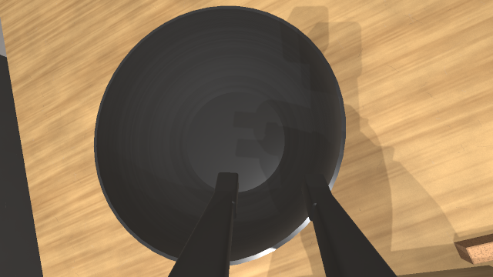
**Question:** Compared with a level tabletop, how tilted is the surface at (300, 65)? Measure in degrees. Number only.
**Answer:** 71

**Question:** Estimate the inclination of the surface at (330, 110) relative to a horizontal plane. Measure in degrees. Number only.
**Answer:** 78

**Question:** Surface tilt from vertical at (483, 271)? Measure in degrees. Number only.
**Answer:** 0

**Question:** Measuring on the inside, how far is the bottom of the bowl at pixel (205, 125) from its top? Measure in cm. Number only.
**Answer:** 8.0

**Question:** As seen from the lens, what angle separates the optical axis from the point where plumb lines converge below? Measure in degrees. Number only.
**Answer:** 15

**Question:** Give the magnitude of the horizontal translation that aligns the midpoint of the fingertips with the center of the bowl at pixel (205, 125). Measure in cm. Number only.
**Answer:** 6.6

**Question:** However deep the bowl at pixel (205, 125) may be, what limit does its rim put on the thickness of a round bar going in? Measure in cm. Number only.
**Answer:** 19.2

